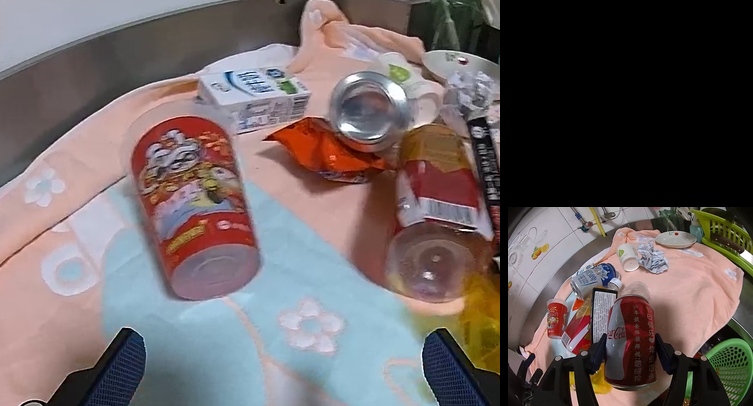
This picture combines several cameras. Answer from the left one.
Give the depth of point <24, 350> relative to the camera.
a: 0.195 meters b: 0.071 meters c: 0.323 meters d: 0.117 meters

a: 0.195 meters

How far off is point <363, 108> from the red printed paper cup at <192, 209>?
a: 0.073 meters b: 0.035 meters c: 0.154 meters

c: 0.154 meters

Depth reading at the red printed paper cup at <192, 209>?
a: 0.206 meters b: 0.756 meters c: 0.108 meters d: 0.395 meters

a: 0.206 meters

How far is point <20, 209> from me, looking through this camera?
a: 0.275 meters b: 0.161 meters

a: 0.275 meters

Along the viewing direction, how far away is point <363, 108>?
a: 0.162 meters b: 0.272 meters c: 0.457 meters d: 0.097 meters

b: 0.272 meters

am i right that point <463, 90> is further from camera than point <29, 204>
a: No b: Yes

b: Yes

